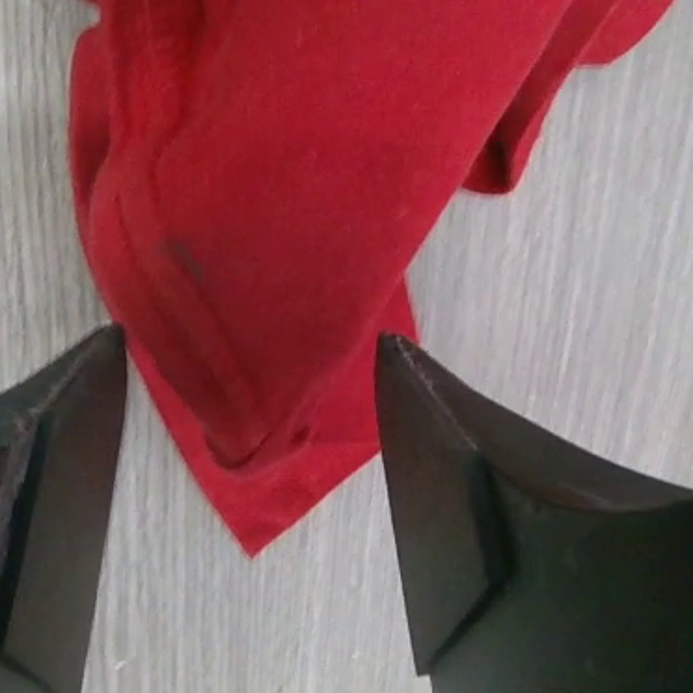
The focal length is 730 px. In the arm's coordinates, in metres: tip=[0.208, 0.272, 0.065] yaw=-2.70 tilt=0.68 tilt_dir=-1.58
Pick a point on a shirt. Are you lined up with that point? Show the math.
Shirt: pixel (317, 38)
Going straight down, the gripper lands at: (250, 348)
Gap right in the picture: about 0.010 m
Gap up in the picture: about 0.061 m
Picture right, in the arm's axes = (cos(yaw), sin(yaw)) = (cos(-2.70), sin(-2.70)) = (-0.904, -0.427)
Picture up, in the arm's axes = (-sin(yaw), cos(yaw)) = (0.427, -0.904)
Move = gap right * picture right + gap up * picture up = 0.010 * (-0.904, -0.427) + 0.061 * (0.427, -0.904) = (0.017, -0.059) m
Target = tip + move = (0.208, 0.272) + (0.017, -0.059) = (0.225, 0.213) m
Length of the move = sqrt(0.017^2 + (-0.059)^2) = 0.061 m
Lined up (within 0.02 m)? 0.061 >= 0.02, so no
